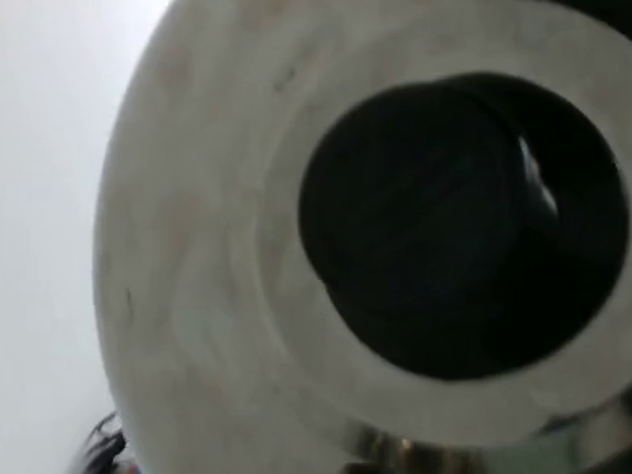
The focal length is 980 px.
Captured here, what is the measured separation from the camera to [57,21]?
863 millimetres

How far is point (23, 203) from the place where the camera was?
2.738ft

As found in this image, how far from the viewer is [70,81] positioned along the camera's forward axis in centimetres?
89.6

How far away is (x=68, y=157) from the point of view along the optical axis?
907 mm

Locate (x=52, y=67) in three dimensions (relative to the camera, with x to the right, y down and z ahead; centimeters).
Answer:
(-23.0, -14.8, 86.2)

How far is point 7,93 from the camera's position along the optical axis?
0.797 metres

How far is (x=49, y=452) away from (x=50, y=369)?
8.5cm

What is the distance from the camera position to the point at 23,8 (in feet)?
2.656

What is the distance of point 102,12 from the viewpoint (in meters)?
0.942

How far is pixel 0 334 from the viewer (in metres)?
0.820

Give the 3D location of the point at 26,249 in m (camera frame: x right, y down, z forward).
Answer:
(-0.252, 0.011, 0.848)

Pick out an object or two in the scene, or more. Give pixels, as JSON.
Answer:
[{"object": "pot lid", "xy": [414, 298]}]
